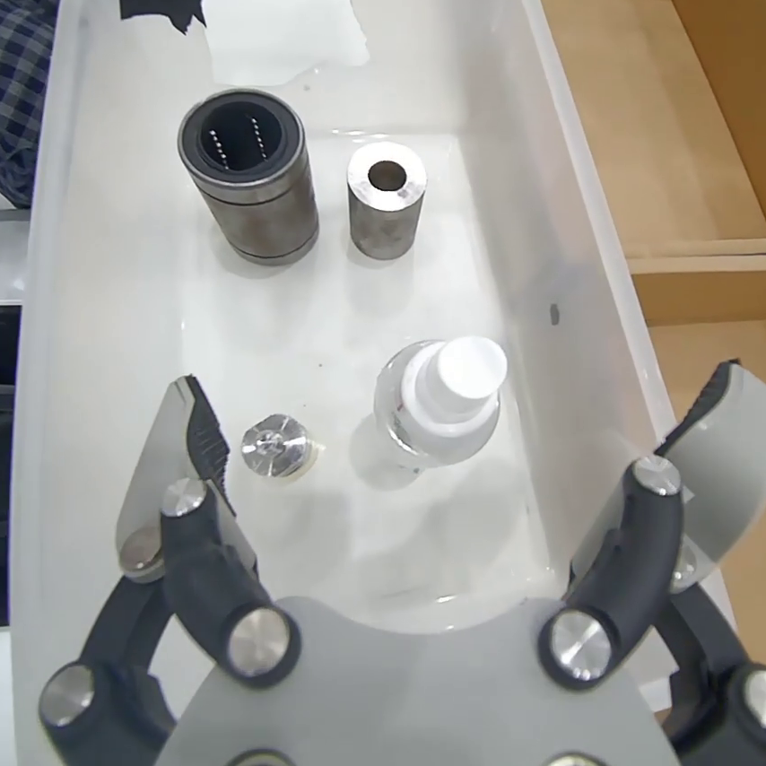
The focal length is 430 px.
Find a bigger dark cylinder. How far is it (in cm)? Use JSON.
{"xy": [247, 178], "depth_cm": 17.0}
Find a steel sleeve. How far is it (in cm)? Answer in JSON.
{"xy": [389, 202], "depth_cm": 20.0}
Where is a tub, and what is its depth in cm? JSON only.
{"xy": [588, 188], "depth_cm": 16.1}
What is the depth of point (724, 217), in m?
0.290
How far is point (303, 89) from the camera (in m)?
0.229
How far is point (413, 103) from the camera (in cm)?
25.3
